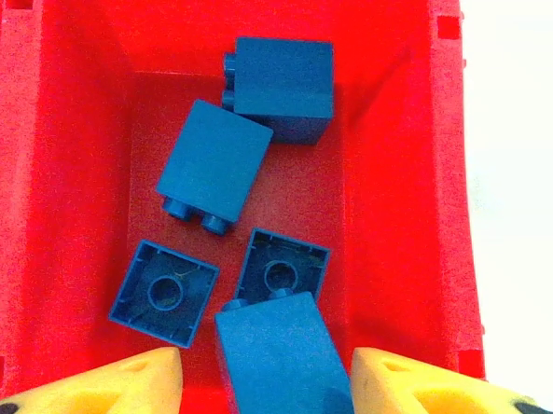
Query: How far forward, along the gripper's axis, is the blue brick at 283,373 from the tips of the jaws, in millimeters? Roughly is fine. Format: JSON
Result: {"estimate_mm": 6}
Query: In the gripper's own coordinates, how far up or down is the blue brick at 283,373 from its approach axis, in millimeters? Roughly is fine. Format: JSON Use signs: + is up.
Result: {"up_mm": -9}
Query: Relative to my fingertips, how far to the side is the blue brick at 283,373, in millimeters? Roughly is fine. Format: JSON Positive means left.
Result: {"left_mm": -5}
